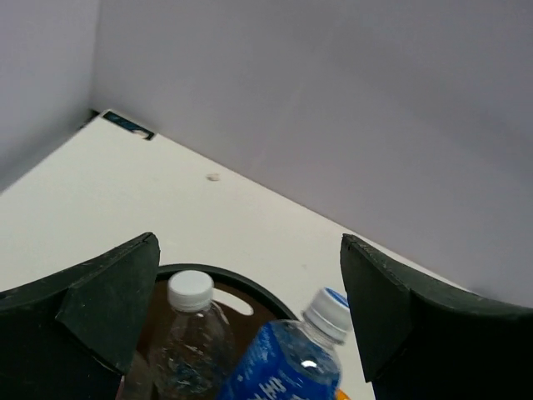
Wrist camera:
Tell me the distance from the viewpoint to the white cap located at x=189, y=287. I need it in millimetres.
238 millimetres

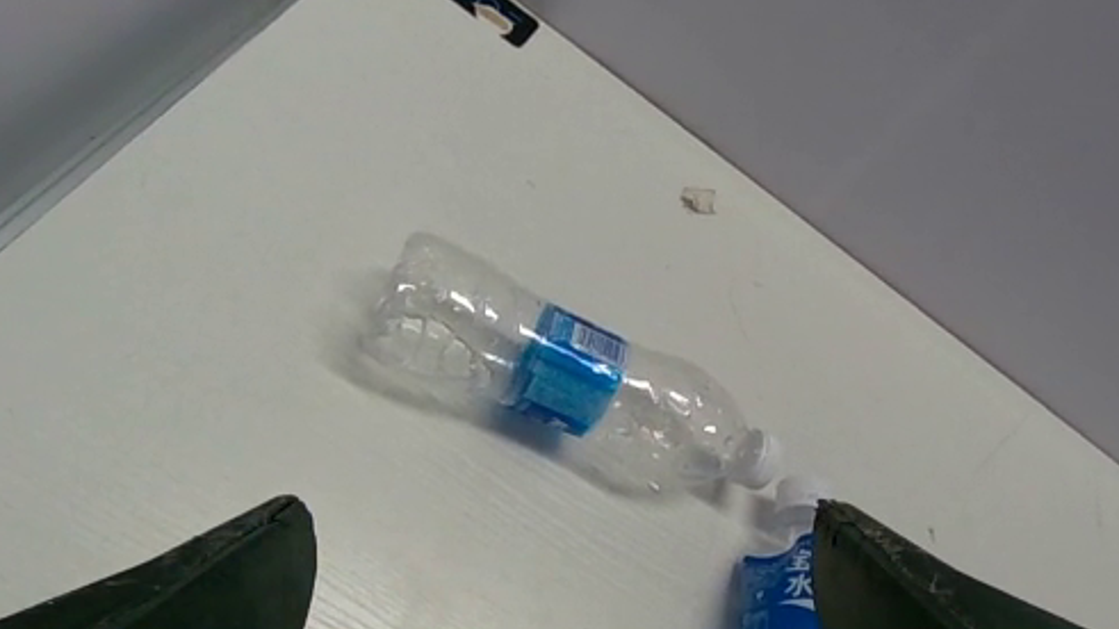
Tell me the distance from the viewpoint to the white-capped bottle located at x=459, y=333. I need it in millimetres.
439 millimetres

